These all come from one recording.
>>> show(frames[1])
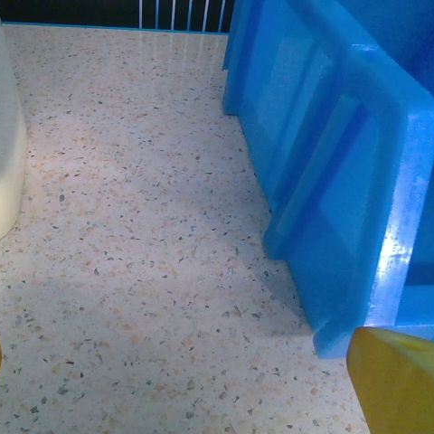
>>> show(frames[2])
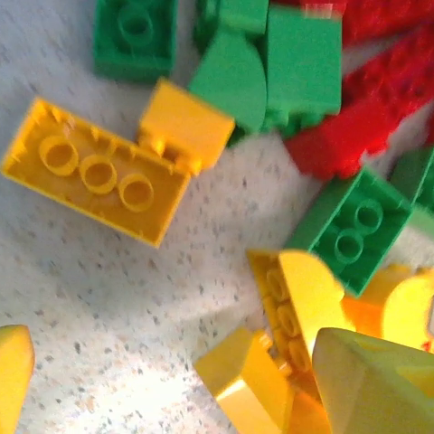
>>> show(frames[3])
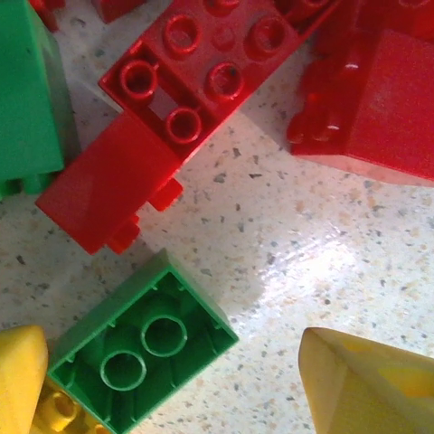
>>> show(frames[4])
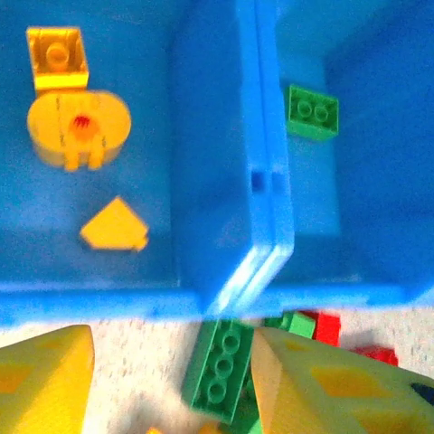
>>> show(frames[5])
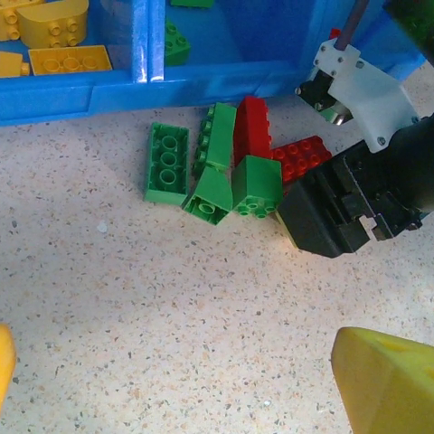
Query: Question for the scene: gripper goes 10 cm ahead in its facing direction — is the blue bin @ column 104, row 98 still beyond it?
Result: yes
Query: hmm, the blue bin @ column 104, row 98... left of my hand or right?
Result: Left, as far as I can tell.
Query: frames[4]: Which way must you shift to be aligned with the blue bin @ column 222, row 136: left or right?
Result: Right, as far as I can tell.
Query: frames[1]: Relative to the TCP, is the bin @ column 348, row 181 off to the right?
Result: yes
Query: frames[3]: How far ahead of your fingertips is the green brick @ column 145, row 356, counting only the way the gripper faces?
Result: 0.8 cm ahead.
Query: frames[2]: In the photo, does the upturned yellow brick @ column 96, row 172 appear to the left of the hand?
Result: yes
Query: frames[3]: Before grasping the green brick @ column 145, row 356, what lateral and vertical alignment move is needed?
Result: Slide 0.8 cm left and 1.4 cm down.
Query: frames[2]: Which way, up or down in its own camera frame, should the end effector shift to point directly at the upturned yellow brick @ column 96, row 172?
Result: Up, in the image.
